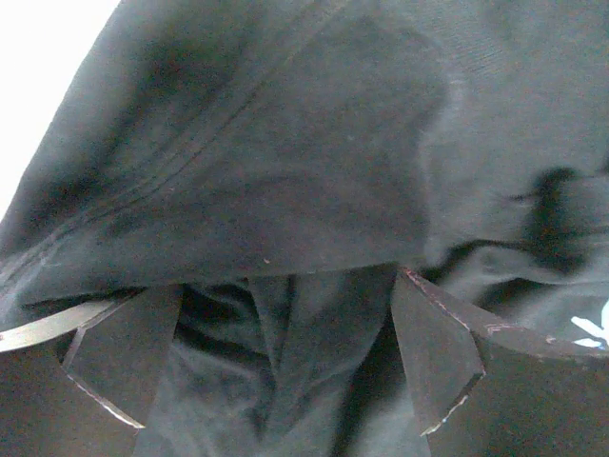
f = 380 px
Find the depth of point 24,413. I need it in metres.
Looks like 0.066 metres.

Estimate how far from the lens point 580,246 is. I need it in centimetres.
Estimated at 14.8 centimetres.

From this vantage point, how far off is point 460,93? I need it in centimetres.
Estimated at 12.8 centimetres.

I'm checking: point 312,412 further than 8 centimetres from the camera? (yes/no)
Yes.

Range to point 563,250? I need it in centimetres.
Depth: 15.1 centimetres.

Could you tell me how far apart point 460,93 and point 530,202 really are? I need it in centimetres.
Approximately 5.9 centimetres.

